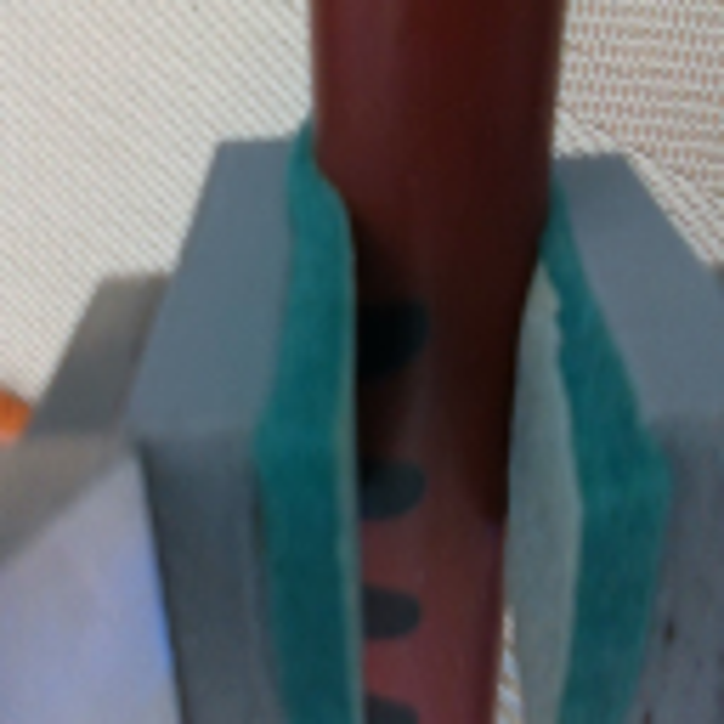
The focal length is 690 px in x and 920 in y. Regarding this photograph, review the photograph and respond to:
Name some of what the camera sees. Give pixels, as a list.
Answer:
- dark brown sausage stick (432, 172)

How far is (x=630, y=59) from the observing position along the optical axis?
0.482 feet

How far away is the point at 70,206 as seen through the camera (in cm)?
17.0

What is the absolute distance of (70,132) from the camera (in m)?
0.168

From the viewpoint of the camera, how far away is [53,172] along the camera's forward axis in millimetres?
169

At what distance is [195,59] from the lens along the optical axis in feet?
0.522
